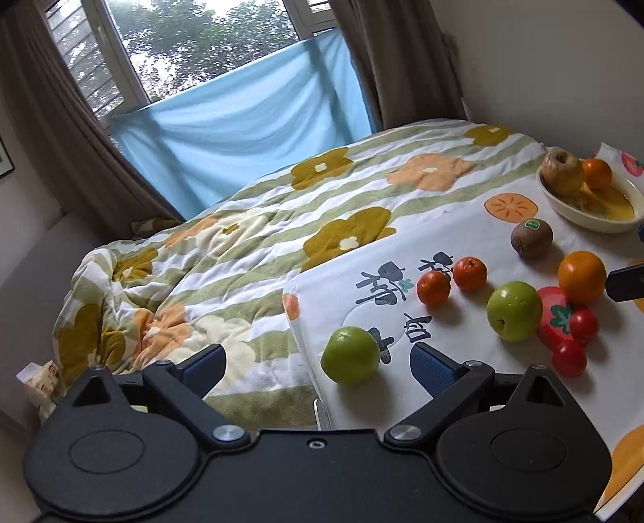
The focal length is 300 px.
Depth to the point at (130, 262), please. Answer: 106.9cm.
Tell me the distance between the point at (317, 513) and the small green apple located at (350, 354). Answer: 21.2cm.
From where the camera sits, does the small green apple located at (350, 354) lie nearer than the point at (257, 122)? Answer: Yes.
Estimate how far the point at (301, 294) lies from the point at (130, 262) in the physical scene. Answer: 101.9cm.
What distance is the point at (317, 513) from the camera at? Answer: 4.0cm.
